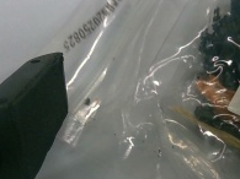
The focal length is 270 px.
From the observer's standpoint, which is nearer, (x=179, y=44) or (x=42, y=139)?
(x=42, y=139)

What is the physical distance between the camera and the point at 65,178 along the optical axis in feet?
0.325

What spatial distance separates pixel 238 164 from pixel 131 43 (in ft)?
0.202

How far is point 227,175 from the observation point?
0.093 meters

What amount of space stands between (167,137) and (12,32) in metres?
0.078

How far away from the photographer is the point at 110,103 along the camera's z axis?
104 millimetres

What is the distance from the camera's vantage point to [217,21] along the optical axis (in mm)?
110

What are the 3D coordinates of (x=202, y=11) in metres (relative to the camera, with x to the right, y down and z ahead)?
(0.036, -0.034, 0.112)

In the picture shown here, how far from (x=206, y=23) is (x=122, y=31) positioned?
0.116 feet

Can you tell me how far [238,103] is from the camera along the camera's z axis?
0.096m

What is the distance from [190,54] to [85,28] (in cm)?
4.6

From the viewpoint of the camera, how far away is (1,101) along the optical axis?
0.068 meters

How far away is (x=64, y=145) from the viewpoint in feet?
0.337

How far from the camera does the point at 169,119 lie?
0.097m

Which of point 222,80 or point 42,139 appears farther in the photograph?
point 222,80

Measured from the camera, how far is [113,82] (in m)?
0.105

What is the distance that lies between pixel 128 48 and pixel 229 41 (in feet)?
0.137

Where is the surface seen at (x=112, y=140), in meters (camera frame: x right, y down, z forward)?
(-0.003, 0.020, 0.104)

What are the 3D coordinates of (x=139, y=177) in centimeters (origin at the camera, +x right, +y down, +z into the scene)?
(0.8, 3.3, 10.1)

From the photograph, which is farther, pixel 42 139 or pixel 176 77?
pixel 176 77

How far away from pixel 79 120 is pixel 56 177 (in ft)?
0.071
